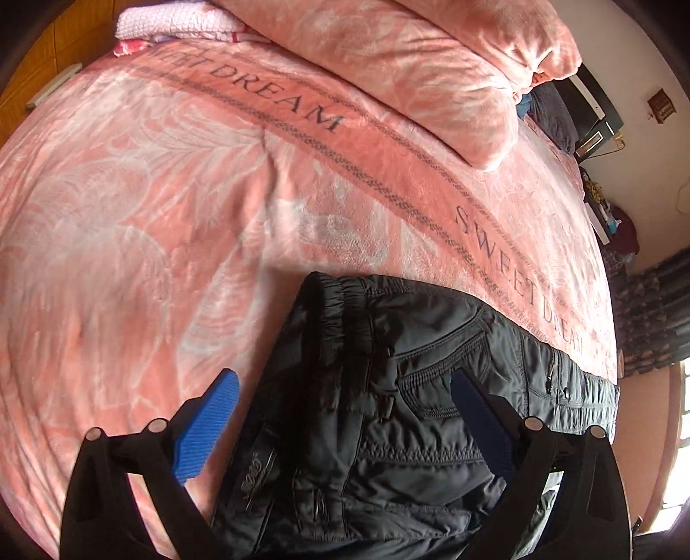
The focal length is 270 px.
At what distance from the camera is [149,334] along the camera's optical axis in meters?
0.139

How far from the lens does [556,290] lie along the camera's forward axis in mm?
367

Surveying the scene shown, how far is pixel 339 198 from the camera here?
0.757 ft

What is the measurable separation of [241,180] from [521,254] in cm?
39.1

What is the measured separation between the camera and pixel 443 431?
160 millimetres

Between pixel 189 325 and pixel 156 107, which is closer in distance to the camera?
pixel 189 325

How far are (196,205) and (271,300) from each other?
0.100 meters

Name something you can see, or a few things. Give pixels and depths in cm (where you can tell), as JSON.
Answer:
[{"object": "pink plush blanket", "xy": [173, 216], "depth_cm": 16.8}, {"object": "rolled pink quilt", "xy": [410, 56]}, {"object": "gathered elastic waistband", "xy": [328, 310], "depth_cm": 17.3}]

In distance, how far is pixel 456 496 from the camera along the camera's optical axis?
155mm

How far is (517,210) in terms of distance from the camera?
38.8cm

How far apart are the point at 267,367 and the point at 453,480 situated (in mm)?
166

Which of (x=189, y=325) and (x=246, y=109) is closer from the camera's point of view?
(x=189, y=325)

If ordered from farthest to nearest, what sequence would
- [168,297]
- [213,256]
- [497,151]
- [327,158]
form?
[497,151] → [327,158] → [213,256] → [168,297]

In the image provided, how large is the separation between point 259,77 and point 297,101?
78 mm

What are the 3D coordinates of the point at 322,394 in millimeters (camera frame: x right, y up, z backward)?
(-13, -61, -150)

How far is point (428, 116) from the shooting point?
30.6cm

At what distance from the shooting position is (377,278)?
200 millimetres

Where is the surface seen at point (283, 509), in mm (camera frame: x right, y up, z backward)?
(-39, -137, -122)
